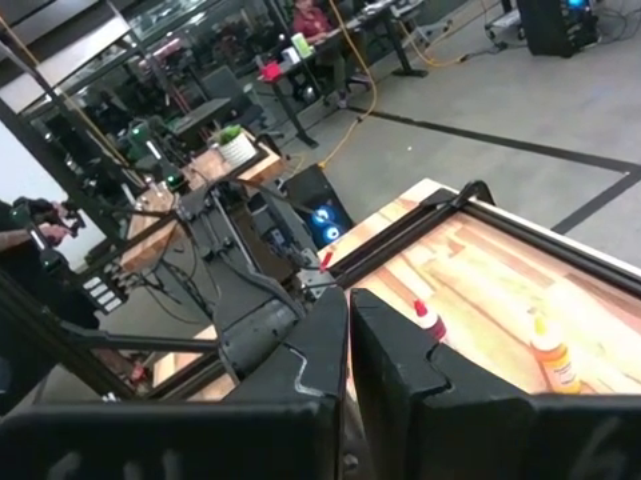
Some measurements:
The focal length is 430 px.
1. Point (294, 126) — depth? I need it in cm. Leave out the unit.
486
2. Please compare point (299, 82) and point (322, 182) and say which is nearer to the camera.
point (322, 182)
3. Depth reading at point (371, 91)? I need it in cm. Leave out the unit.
505
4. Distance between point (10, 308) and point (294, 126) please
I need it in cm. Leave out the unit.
442
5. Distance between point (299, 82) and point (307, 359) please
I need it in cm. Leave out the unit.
514
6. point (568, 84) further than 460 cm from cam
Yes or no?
no
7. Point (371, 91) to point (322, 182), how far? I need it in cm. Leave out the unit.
314
